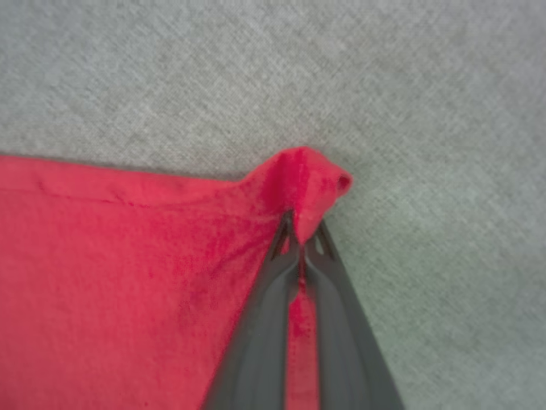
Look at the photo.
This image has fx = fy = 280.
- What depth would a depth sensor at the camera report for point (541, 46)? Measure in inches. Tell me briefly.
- Depth: 3.3 in.
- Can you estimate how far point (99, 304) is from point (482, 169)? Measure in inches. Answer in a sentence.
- My estimate is 5.6 in.
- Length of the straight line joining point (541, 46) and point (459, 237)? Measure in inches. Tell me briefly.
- 2.8 in or so.
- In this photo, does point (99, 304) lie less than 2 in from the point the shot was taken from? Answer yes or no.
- No
